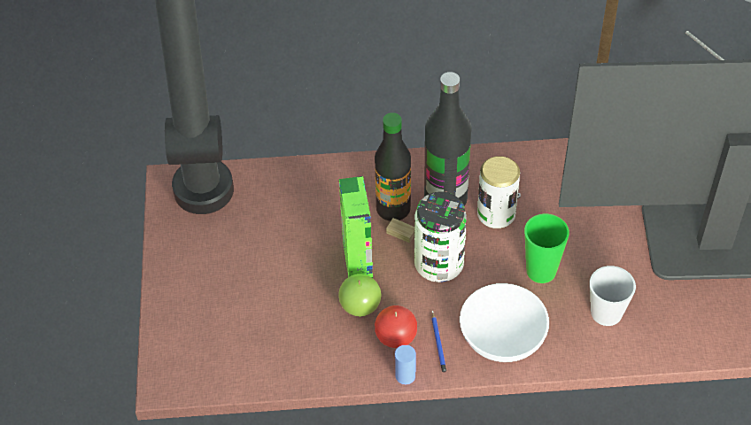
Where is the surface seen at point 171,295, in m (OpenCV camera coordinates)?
(-0.339, 0.138, 2.211)

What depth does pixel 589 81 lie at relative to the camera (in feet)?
6.36

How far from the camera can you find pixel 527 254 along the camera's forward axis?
2.17m

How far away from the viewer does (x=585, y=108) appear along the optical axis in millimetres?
1986

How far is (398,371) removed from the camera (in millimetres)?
2075

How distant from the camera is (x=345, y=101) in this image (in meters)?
3.34

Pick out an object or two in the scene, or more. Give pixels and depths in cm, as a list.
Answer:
- block [400,230]: 226.5 cm

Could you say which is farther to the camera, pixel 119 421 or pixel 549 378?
pixel 119 421

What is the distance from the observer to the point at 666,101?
6.485 feet

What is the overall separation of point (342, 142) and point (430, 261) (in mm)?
1135

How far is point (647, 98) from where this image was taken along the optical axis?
1.97 meters

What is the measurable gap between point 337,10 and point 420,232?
153.3cm

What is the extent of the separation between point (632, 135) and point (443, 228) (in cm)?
32.7

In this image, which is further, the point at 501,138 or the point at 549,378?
the point at 501,138

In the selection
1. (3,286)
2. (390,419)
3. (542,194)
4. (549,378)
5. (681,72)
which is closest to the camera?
(681,72)

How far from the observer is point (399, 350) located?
206.1 centimetres

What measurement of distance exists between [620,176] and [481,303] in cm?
30.2

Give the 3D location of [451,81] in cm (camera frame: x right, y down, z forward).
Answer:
(11.8, -20.4, 208.2)
